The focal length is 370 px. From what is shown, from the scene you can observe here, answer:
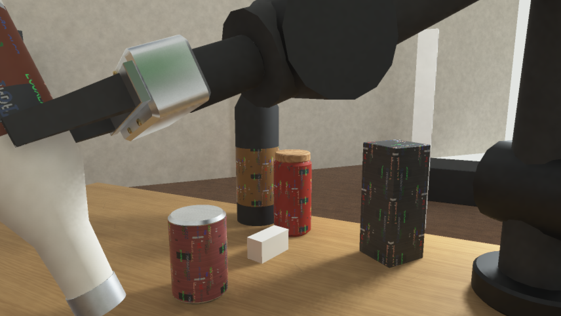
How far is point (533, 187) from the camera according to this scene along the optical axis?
16.42 inches

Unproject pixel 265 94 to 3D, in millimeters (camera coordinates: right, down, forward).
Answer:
(-13, -55, 317)

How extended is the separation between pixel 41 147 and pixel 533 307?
500 millimetres

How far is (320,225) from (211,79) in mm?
526

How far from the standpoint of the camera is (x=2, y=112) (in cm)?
19.8

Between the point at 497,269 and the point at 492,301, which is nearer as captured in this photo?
the point at 492,301

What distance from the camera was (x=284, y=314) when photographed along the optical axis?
0.450m

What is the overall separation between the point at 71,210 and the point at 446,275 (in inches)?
19.88

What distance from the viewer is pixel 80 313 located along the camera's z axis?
0.224m

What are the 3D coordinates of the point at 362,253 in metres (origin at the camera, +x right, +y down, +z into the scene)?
(0.135, 0.158, 0.615)

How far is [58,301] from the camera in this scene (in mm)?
480

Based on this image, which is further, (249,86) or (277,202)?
(277,202)

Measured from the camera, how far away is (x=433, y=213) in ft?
8.700

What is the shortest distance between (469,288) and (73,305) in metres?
0.483

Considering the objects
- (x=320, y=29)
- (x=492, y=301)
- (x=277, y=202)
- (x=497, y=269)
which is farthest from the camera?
(x=277, y=202)

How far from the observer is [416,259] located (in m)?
0.589

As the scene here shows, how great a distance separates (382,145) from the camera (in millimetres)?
554

